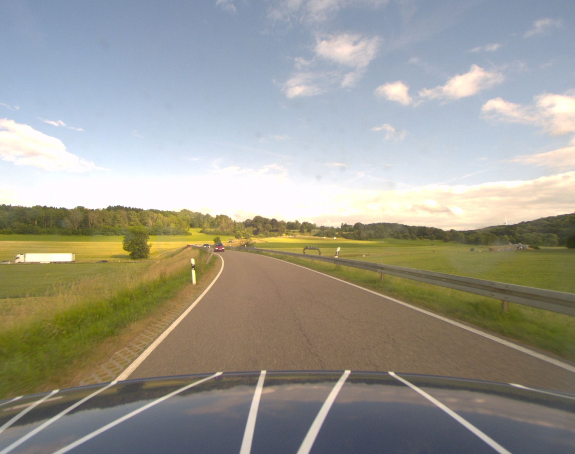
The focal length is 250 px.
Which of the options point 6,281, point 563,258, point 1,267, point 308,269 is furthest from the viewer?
point 563,258

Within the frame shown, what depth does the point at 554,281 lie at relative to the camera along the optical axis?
40.7 meters

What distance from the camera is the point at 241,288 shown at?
9.22 meters

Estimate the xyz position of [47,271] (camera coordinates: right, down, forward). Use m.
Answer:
(-56.64, 10.35, 52.53)

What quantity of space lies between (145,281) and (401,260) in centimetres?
8026

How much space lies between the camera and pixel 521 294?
1211 inches

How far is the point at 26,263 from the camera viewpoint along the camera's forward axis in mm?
70134

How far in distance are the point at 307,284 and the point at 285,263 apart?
31.5 feet

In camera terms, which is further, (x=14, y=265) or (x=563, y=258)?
(x=563, y=258)

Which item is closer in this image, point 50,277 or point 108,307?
point 108,307

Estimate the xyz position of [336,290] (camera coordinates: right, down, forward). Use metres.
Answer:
(1.58, 2.14, 8.45)

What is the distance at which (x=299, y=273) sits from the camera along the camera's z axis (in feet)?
43.1

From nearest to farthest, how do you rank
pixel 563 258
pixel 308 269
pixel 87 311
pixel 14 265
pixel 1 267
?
pixel 87 311
pixel 308 269
pixel 1 267
pixel 14 265
pixel 563 258

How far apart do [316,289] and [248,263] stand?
492 inches

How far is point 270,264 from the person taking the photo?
19332 mm

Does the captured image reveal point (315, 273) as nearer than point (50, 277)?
Yes

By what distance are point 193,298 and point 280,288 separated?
3080 millimetres

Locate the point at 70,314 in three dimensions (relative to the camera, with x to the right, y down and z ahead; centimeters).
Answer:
(-497, 197, 507)

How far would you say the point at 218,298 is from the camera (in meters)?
7.64

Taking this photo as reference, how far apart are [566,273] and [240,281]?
63.9 metres

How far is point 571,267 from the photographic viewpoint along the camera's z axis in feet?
192

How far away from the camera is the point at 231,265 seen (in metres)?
19.1

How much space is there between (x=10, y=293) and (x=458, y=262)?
9372 cm
